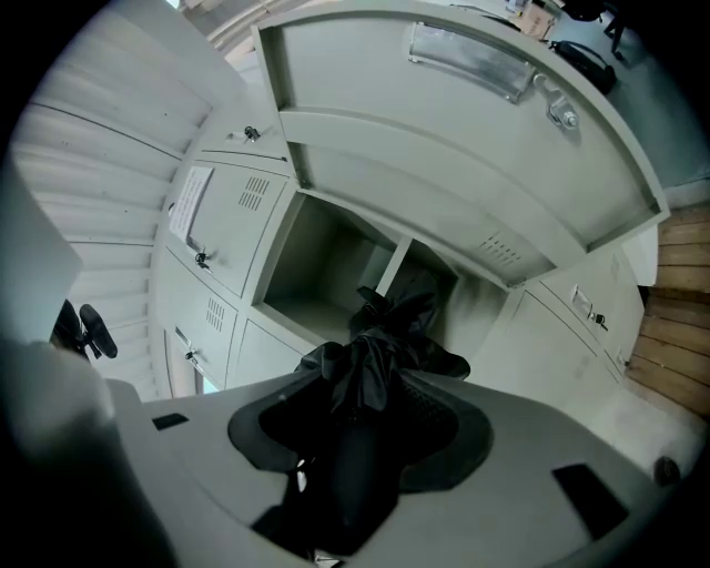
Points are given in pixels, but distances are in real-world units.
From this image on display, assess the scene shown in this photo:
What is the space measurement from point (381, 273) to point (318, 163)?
506 millimetres

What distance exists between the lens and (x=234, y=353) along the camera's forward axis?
0.354 m

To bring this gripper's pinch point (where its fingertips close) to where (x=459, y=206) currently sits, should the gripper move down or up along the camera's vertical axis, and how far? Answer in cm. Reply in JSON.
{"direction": "up", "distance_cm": 15.5}

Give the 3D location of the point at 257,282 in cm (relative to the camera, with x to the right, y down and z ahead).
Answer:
(-20.9, -0.7, 32.3)

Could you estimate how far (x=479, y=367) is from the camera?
0.258m

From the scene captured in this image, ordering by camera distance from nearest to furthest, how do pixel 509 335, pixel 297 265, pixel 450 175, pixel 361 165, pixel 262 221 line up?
pixel 450 175 → pixel 361 165 → pixel 509 335 → pixel 262 221 → pixel 297 265

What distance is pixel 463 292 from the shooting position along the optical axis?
0.432m

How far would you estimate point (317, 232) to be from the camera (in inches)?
19.83

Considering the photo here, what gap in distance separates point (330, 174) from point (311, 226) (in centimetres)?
22.1

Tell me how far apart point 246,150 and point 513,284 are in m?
0.649

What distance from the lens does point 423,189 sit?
0.630 ft

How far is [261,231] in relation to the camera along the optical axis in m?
0.314

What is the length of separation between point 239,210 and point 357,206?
10.96 inches

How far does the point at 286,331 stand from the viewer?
321 millimetres

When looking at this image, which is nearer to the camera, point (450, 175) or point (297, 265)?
point (450, 175)

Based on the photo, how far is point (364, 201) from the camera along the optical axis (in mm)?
269

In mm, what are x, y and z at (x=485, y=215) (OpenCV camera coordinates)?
(162, -89, 172)

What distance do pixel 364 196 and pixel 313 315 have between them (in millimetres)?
328

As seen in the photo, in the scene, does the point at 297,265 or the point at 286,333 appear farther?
the point at 297,265

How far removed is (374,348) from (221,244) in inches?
17.02

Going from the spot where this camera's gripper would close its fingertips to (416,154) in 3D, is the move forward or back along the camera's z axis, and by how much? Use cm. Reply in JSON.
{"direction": "forward", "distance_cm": 4.4}

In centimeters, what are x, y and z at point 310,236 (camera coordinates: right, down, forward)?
(-13.8, -14.4, 47.1)

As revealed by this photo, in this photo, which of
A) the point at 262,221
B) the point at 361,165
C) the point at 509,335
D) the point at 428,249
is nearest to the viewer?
the point at 361,165

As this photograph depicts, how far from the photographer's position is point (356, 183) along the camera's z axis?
23.8 centimetres

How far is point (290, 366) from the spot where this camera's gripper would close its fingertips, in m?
0.288

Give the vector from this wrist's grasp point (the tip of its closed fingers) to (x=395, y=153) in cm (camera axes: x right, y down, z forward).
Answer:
(5.1, -20.5, 5.5)

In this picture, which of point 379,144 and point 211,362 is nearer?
point 379,144
